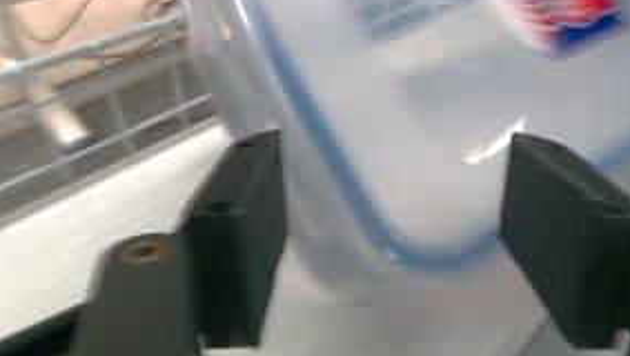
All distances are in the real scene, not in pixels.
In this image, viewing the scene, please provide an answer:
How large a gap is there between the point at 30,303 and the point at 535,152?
15.33 inches

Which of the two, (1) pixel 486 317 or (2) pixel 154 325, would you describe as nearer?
(2) pixel 154 325

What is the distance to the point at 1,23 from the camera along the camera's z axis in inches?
54.89

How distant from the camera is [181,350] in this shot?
58 mm

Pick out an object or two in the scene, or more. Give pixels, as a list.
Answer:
- container (470, 83)

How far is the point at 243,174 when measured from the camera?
97mm

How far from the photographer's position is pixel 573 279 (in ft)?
0.268

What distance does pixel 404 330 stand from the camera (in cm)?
34.8

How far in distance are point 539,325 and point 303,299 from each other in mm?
181

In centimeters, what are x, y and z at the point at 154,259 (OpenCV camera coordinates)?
(-2.4, 1.2, 7.6)

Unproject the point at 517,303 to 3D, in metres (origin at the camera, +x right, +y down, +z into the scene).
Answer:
(0.159, 0.099, 0.364)

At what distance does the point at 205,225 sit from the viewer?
0.084m

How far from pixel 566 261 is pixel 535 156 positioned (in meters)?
0.023

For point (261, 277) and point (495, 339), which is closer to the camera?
point (261, 277)

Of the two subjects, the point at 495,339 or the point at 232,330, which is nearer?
the point at 232,330

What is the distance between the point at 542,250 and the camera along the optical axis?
0.093 m

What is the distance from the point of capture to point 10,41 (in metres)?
1.439
